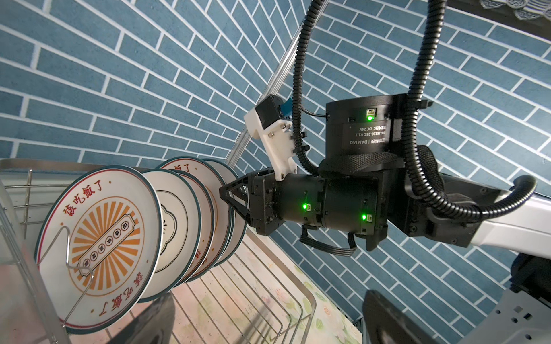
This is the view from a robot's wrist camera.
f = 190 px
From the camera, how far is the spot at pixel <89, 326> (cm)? about 21.1 cm
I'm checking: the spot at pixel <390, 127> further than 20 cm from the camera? no
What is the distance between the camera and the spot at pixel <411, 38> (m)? about 0.577 m
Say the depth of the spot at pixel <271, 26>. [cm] about 58.9 cm
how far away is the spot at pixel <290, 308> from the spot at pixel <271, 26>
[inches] about 29.6 in
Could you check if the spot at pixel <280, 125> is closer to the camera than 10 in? yes
